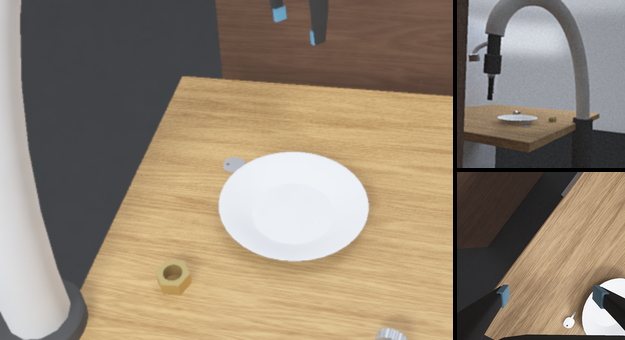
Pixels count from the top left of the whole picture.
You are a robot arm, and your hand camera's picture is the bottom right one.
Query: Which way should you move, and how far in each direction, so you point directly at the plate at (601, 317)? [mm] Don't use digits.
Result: one hundred thirty-eight millimetres right, one hundred thirty-four millimetres down
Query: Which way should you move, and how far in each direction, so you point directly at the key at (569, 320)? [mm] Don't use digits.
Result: fifty-five millimetres right, one hundred thirty-three millimetres down
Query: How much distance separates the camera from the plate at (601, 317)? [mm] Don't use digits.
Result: two hundred sixty-seven millimetres
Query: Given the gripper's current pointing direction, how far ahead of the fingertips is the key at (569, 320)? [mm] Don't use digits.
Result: one hundred nineteen millimetres
